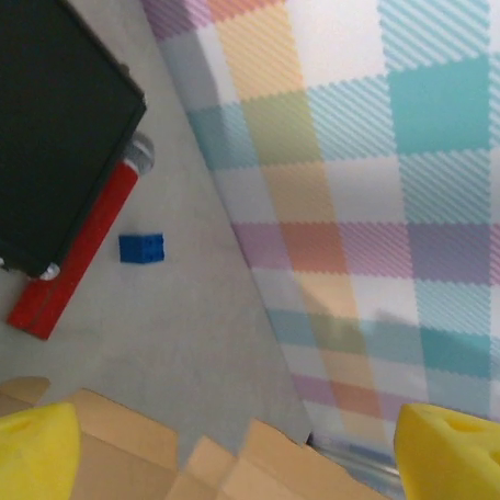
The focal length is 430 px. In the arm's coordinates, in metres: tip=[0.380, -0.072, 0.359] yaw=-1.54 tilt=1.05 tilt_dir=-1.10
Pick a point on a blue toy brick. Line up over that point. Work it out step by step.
Blue toy brick: pixel (137, 249)
Spot straight below the gripper: left of the image
Offset right in the image ≈ 0.263 m
Offset up in the image ≈ 0.025 m
Image right, in the arm's axes = (cos(yaw), sin(yaw)) = (cos(-1.54), sin(-1.54)) = (0.031, -1.000)
Image up, in the arm's axes = (-sin(yaw), cos(yaw)) = (1.000, 0.031)
Move = offset right * image right + offset up * image up = 0.263 * (0.031, -1.000) + 0.025 * (1.000, 0.031) = (0.033, -0.262) m
Goal = tip + move = (0.380, -0.072) + (0.033, -0.262) = (0.413, -0.334) m
Distance to move = sqrt(0.033^2 + (-0.262)^2) = 0.264 m
Lined up to begin with (within 0.02 m)? 0.264 >= 0.02, so no
